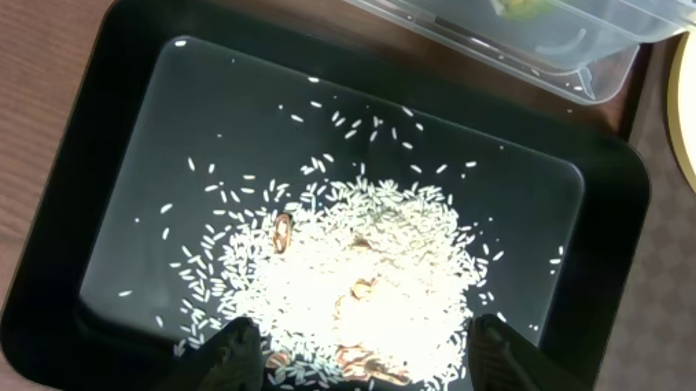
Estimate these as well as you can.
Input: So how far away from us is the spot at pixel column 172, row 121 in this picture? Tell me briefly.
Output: 0.239 m from the camera.
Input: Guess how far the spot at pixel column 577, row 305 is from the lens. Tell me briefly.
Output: I'd estimate 0.237 m.
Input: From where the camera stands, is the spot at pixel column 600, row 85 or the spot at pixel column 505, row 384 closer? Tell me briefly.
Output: That's the spot at pixel column 505, row 384.
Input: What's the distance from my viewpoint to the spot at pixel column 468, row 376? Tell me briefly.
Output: Somewhere near 0.247 m.
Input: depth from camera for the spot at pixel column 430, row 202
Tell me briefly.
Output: Roughly 0.245 m from the viewpoint.
